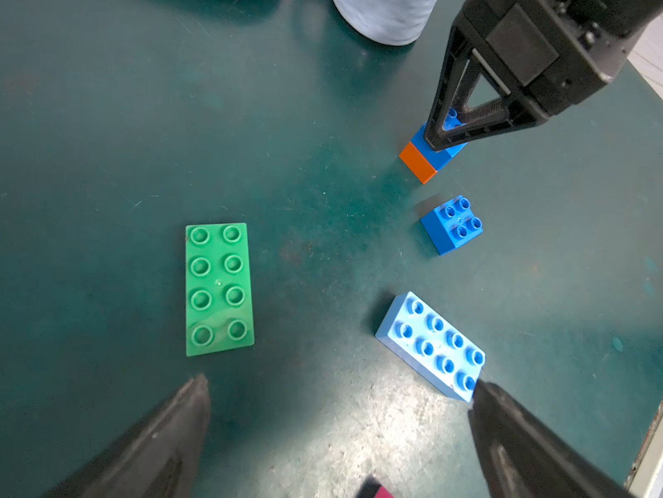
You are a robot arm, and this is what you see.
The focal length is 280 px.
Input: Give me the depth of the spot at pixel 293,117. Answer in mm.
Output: Approximately 212 millimetres
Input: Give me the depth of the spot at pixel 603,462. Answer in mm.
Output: Approximately 196 millimetres
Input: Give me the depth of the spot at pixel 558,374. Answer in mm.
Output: Approximately 207 millimetres
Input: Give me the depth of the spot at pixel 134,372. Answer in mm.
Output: Approximately 142 millimetres
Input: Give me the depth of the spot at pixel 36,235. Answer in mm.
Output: Approximately 148 millimetres
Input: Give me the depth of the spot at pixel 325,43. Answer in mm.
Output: Approximately 243 millimetres
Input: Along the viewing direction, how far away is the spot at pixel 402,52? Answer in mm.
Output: Approximately 268 millimetres
